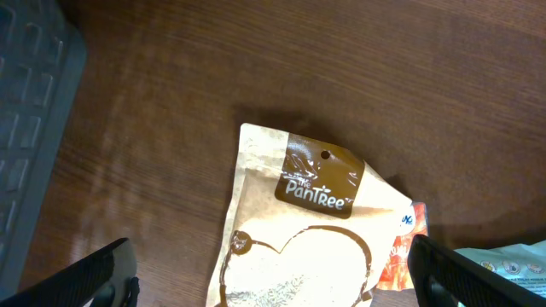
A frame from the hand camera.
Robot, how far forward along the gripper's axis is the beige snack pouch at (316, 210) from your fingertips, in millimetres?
128 mm.
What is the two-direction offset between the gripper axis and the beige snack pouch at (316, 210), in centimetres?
3.8 cm right; 8.0 cm down.
